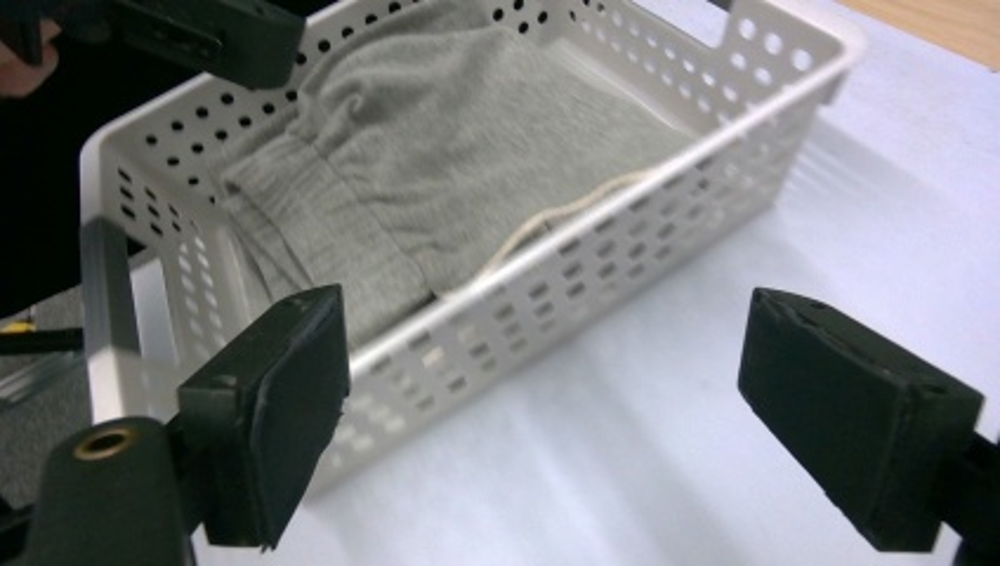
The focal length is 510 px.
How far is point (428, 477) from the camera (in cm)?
21.4
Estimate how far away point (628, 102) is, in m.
0.281
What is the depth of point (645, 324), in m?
0.230
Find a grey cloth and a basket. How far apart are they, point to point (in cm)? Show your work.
Grey cloth: pixel (446, 135), depth ≈ 29.7 cm
Basket: pixel (737, 90), depth ≈ 23.8 cm
Difference across the image ≈ 14.1 cm
Depth difference = 29.7 - 23.8 = 5.9 cm
Straight-line distance = √(difference across the image² + depth difference²) = √(14.1² + 5.9²) = 15.3 cm
